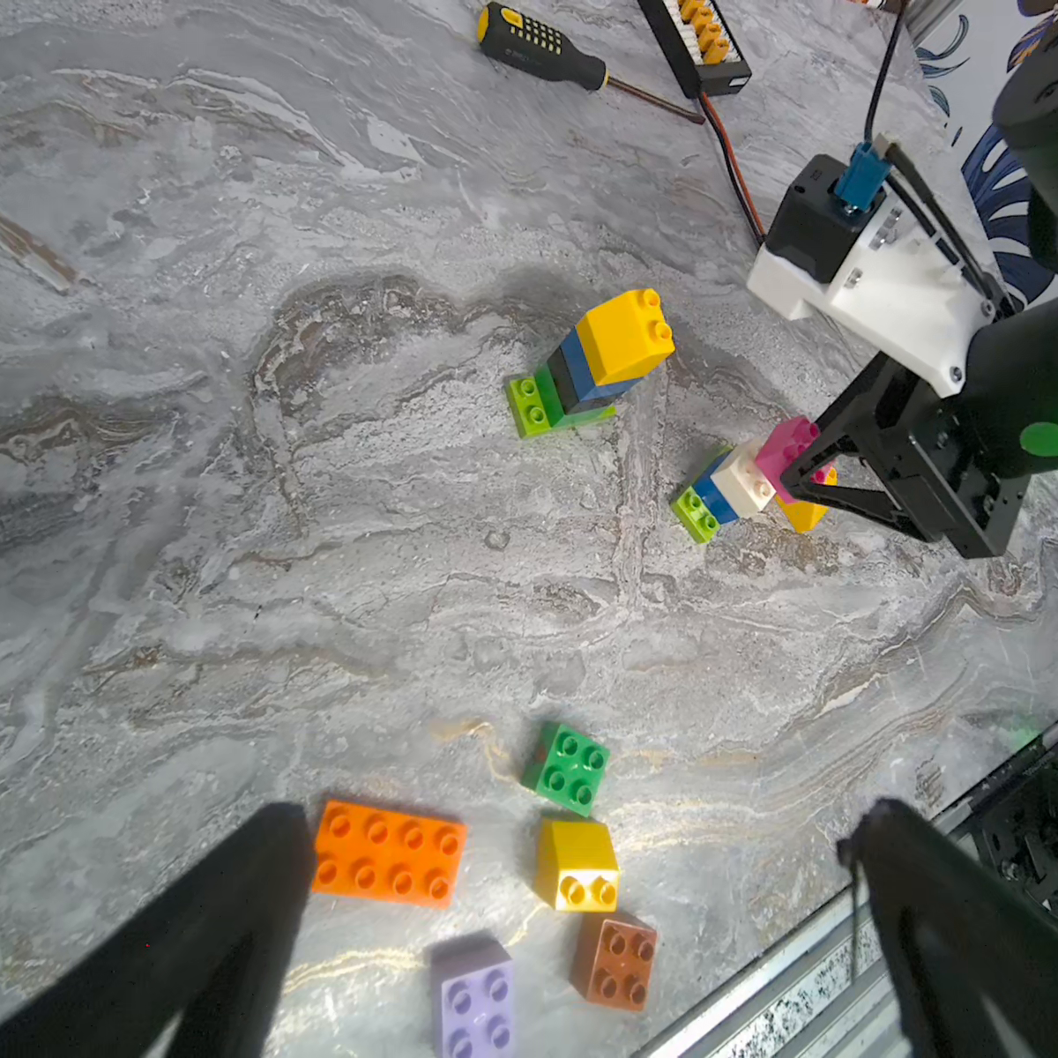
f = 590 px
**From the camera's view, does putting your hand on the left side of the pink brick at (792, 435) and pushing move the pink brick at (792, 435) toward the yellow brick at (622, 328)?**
no

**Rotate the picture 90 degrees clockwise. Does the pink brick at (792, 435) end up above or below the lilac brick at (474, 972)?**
below

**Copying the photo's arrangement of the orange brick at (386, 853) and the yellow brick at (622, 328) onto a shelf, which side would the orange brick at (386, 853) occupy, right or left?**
left

